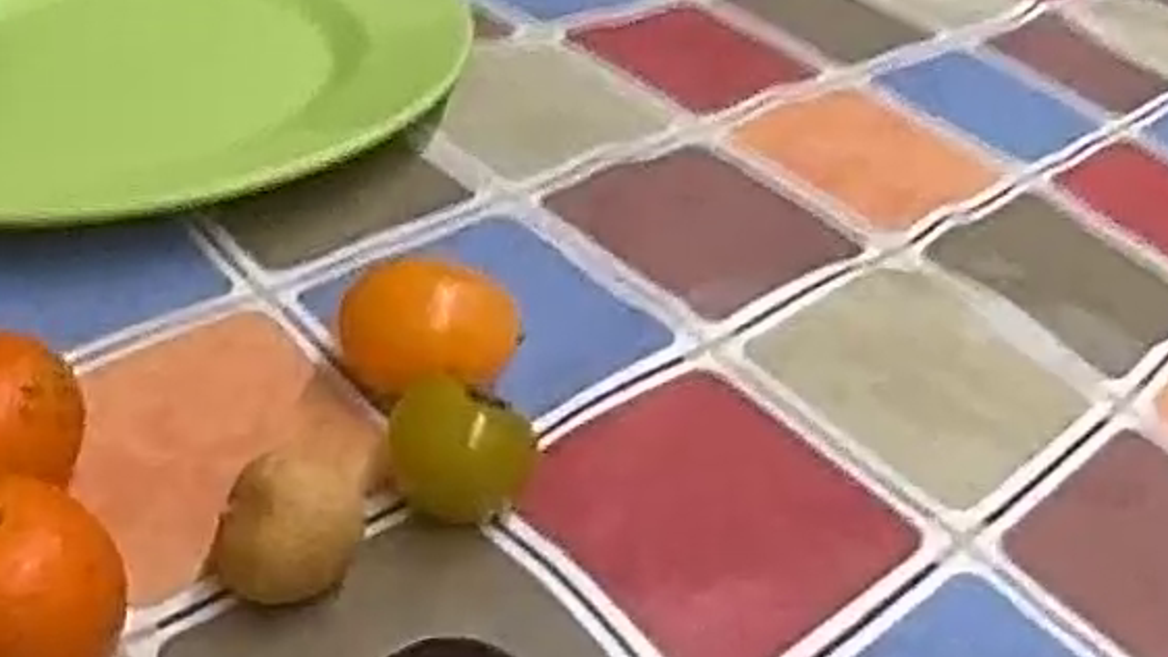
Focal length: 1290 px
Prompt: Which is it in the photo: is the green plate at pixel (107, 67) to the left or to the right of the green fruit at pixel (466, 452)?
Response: left

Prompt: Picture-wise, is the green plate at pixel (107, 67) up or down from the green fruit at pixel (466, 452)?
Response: up

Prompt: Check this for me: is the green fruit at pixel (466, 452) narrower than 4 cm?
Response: yes

